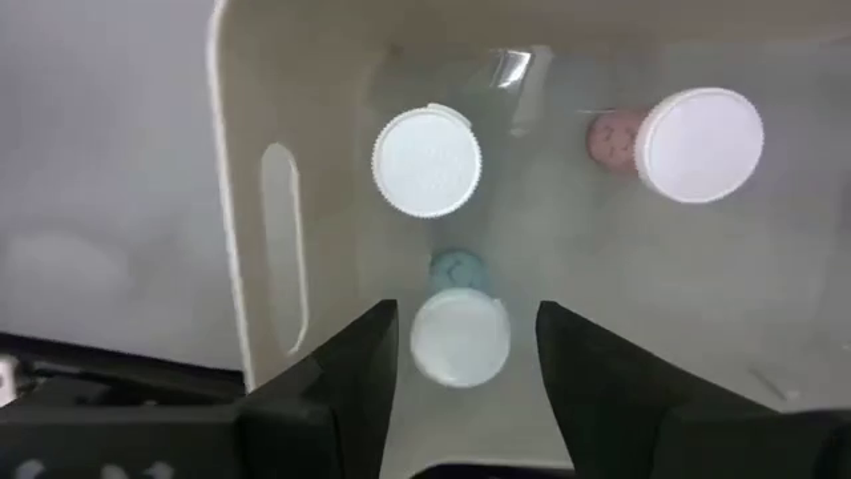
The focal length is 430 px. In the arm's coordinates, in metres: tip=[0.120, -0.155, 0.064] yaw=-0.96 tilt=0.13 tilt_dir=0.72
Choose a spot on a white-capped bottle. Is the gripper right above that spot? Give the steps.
White-capped bottle: at (459, 337)
Going straight down, the gripper lands at: (465, 297)
Gap right in the image ≈ -0.002 m
Gap up in the image ≈ -0.012 m
Image right, in the arm's axes = (cos(yaw), sin(yaw)) = (cos(-0.96), sin(-0.96)) = (0.574, -0.819)
Image up, in the arm's axes = (-sin(yaw), cos(yaw)) = (0.819, 0.574)
Move = gap right × image right + gap up × image up = -0.002 × (0.574, -0.819) + (-0.012) × (0.819, 0.574) = (-0.011, -0.005) m
Target = tip + move = (0.120, -0.155) + (-0.011, -0.005) = (0.109, -0.160) m
Length of the move = √((-0.011)² + (-0.005)²) = 0.012 m
Lined up (within 0.02 m)? 0.012 < 0.02, so yes
